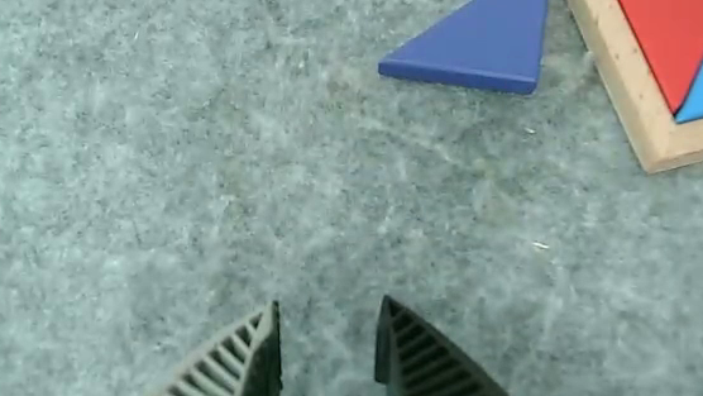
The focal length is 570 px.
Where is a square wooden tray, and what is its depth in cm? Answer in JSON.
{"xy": [664, 144], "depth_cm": 16.1}
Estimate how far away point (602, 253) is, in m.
0.159
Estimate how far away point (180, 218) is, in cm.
16.7
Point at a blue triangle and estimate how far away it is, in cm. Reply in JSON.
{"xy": [487, 44], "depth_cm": 17.2}
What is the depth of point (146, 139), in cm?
17.5
